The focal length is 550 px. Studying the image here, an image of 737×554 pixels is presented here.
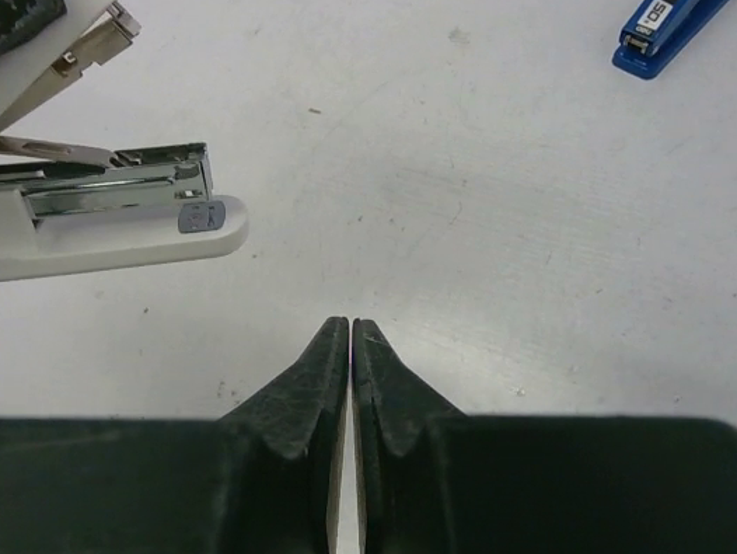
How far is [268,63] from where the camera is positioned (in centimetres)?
48.6

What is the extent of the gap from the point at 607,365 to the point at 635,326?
0.028 metres

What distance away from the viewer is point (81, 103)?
546mm

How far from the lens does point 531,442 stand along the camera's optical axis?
33 millimetres

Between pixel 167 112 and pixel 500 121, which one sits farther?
pixel 167 112

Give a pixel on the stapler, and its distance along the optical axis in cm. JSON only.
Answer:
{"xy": [83, 227], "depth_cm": 16.6}

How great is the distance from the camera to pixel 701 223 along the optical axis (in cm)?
32.8

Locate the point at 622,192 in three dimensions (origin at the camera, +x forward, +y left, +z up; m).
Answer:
(0.348, -0.161, 0.053)

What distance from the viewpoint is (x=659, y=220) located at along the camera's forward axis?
1.102 feet

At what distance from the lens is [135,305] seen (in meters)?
0.431

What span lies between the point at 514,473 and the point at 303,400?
61mm

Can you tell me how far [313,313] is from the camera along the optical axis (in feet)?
1.254

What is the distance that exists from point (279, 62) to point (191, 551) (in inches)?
19.69

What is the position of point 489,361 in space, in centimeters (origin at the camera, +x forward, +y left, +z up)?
(33.6, -7.3, -5.1)

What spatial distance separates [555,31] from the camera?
40.8 cm

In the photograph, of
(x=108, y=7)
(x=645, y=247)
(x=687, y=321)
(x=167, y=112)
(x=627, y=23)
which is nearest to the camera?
(x=108, y=7)

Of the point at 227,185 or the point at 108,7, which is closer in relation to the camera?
the point at 108,7

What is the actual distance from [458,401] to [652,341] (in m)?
0.114
